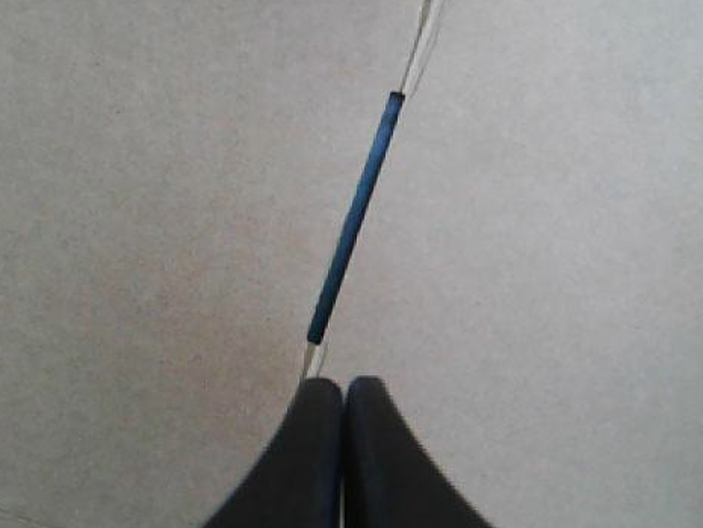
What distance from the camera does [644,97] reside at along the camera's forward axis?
0.172 meters

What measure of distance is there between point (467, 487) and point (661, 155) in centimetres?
8.9

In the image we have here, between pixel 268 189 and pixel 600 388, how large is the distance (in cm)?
9.0

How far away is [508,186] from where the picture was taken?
0.172 metres

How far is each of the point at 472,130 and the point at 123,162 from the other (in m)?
0.080

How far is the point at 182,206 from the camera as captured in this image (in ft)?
0.552

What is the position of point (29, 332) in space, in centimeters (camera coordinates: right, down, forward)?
(-7.3, 1.5, 16.9)

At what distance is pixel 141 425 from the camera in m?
0.172

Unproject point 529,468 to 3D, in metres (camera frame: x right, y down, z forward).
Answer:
(0.042, 0.048, 0.179)

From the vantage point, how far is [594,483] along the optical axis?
18.0 centimetres

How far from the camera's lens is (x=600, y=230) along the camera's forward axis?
174 millimetres

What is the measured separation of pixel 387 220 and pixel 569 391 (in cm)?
5.8

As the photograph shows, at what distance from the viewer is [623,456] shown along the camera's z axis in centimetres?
18.0

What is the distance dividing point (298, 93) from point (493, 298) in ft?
0.214

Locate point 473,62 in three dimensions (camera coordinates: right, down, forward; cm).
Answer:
(2.8, -4.6, 16.9)

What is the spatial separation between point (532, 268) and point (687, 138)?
46mm

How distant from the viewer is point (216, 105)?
0.167 meters

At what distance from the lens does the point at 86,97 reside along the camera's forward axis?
16.5 centimetres
